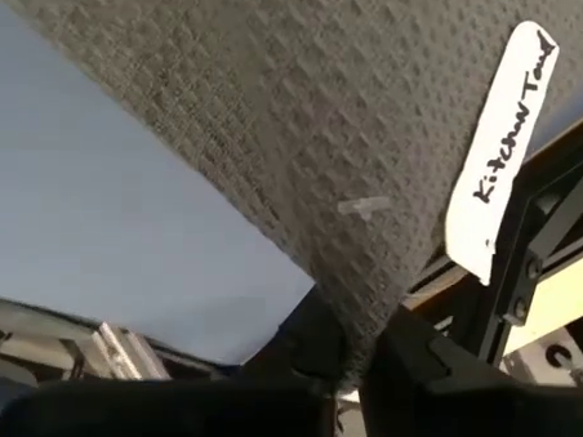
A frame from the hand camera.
Query: Please determine how far apart the surface at (76, 173) and the surface at (143, 188) are. Roughly is fine.
Result: 29 mm
Query: Please determine how far apart the surface at (560, 263) and the surface at (38, 67) are. Roughly is fine.
Result: 277 mm
Query: Please determine how far apart the surface at (563, 114) and the surface at (119, 322) are. Roughly is fine.
Result: 281 mm
Query: How far off is the surface at (119, 322) from whoever took this picture? Roughly is fine.
Result: 278 mm
Query: I'd like the distance from the camera to the surface at (560, 263). Roughly is fine.
Result: 238 mm
